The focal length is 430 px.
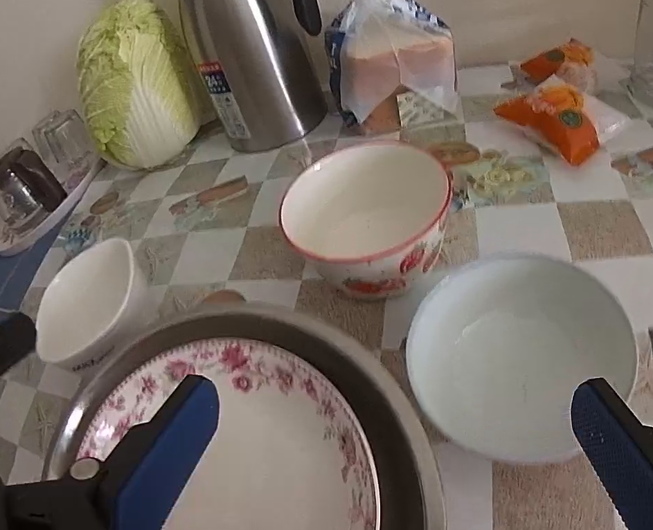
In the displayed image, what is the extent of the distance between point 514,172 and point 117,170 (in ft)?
1.741

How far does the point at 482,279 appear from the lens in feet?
0.729

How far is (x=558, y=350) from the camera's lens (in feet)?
0.670

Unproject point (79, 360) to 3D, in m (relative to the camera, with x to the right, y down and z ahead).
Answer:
(-0.184, 0.070, 0.270)

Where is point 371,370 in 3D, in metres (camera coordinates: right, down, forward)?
(0.020, 0.050, 0.196)

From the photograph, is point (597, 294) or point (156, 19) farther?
point (156, 19)

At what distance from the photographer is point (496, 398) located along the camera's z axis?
0.681ft

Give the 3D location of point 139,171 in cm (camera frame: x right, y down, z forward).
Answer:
(-26.2, -12.5, 53.9)

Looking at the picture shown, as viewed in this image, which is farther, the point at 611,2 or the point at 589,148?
the point at 611,2

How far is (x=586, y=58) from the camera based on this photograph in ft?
1.188

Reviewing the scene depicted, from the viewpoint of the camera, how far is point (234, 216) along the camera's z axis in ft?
1.321

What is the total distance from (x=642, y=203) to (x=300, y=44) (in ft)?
1.222

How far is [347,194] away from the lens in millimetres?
326

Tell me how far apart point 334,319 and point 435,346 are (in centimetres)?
9.5

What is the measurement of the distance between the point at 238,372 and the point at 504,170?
27.0 centimetres

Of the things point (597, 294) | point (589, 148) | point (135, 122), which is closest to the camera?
point (597, 294)

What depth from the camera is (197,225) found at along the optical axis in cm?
41.3

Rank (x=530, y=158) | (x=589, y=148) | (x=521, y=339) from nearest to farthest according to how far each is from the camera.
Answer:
1. (x=521, y=339)
2. (x=589, y=148)
3. (x=530, y=158)

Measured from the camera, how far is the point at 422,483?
0.155 metres

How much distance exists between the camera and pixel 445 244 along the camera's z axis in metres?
0.308

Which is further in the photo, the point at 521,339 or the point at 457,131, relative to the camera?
the point at 457,131

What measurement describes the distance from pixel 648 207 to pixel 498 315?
7.09 inches

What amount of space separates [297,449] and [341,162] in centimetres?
20.3
